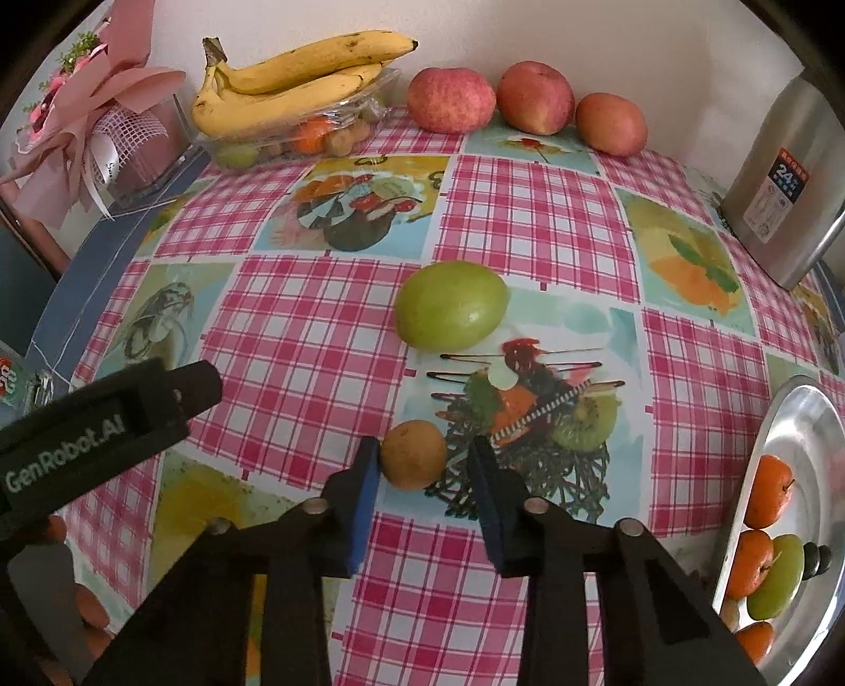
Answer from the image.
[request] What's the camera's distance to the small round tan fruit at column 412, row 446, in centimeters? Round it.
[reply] 11 centimeters
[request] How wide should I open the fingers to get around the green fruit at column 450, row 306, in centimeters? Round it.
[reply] 5 centimeters
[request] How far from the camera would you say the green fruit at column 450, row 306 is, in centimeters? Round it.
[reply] 12 centimeters
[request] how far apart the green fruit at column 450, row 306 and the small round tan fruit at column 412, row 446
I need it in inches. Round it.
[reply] 2 inches
